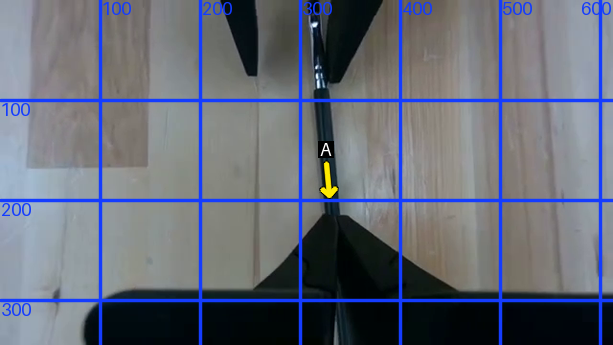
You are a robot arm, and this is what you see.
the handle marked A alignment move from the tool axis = 0.2 centimeters to the left and 0.6 centimeters up
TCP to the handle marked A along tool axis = 1.4 centimeters
